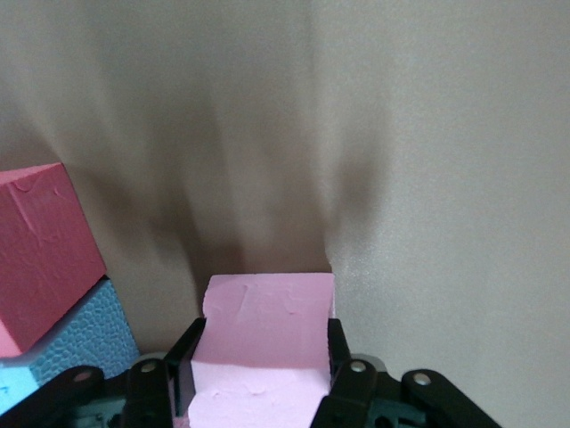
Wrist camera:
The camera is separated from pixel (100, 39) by 13.5 cm.
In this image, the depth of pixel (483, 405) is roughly 20.3 cm.
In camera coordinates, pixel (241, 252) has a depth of 17.0 cm.
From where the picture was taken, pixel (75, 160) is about 15.6 cm away.
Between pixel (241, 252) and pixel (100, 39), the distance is 10.7 cm.
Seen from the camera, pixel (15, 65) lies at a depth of 14.1 cm.
